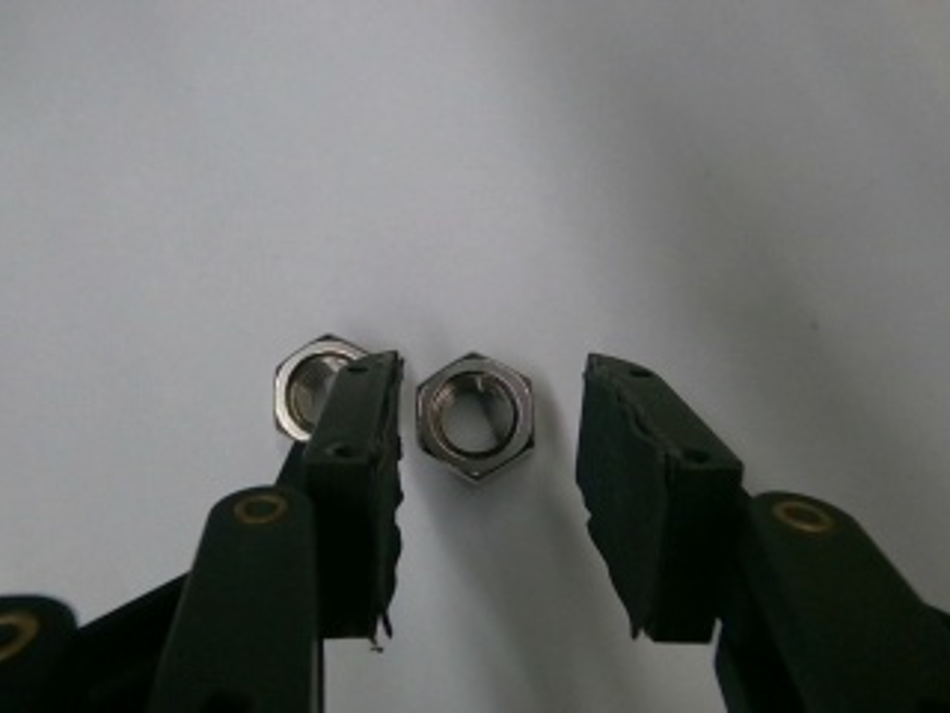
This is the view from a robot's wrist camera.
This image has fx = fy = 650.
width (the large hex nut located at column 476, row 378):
2 cm.
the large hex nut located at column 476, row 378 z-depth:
11 cm.
